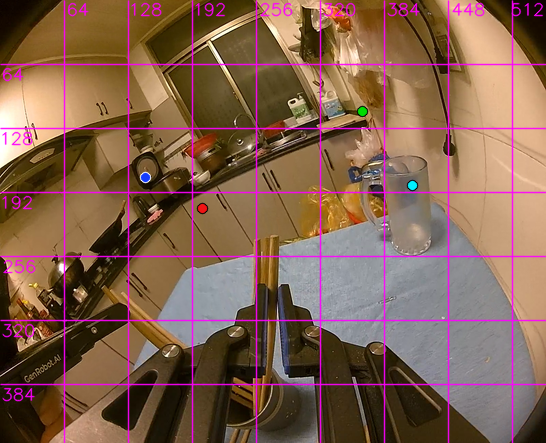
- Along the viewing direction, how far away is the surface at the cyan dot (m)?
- approx. 0.24 m
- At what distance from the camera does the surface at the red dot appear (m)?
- approx. 1.53 m
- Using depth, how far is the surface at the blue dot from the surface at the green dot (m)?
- approx. 1.68 m
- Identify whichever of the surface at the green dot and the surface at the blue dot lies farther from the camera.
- the surface at the blue dot
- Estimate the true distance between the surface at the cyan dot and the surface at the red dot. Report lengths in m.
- approx. 1.48 m
